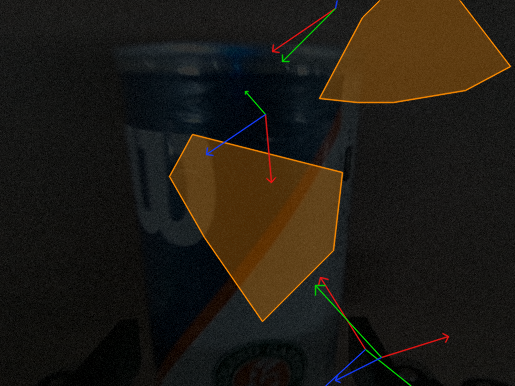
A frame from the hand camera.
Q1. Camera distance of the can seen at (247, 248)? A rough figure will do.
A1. 10 centimetres

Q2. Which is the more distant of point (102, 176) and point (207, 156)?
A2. point (102, 176)

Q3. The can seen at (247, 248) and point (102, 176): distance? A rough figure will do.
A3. 9 centimetres

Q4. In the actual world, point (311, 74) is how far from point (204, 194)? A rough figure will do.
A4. 4 centimetres

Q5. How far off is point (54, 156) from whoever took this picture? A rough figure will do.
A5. 16 centimetres

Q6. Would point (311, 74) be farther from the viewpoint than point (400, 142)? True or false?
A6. false

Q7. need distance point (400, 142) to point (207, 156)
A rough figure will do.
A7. 10 centimetres

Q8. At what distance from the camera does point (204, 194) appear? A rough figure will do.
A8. 10 centimetres

